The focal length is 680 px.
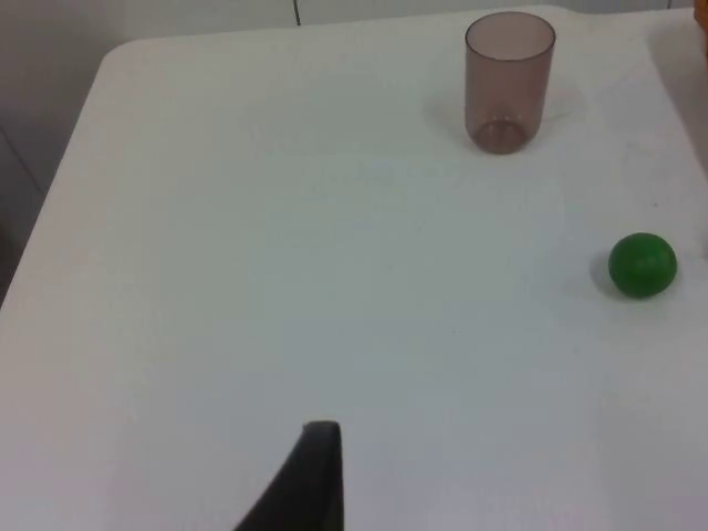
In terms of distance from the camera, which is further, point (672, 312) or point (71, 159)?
point (71, 159)

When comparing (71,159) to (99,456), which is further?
(71,159)

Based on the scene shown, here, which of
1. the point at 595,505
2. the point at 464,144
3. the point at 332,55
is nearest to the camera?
the point at 595,505

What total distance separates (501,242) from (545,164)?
99 mm

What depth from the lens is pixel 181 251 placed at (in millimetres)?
547

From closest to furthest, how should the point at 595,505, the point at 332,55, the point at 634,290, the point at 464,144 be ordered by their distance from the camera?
the point at 595,505 < the point at 634,290 < the point at 464,144 < the point at 332,55

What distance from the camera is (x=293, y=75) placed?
0.693m

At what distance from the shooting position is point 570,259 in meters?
0.509

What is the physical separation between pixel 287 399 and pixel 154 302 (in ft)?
0.456

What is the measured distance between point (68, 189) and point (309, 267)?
0.244m

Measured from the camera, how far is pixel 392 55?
0.700m

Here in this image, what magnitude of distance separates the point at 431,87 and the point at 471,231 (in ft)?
0.637

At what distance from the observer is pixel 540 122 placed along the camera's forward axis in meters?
0.588

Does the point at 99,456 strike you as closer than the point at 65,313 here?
Yes

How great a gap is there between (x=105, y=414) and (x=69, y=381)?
0.139 feet

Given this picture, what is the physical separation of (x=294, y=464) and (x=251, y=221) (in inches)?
17.59

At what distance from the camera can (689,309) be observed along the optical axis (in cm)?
47.2

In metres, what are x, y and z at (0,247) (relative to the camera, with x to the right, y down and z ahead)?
(-0.523, -0.045, 1.003)

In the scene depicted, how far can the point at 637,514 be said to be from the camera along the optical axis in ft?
1.268

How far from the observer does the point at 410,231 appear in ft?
1.774

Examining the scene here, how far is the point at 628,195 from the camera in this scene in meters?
0.546

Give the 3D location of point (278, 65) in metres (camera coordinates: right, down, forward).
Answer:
(-0.083, -0.219, 0.706)

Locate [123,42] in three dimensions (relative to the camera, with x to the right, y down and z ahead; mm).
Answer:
(-261, -261, 761)
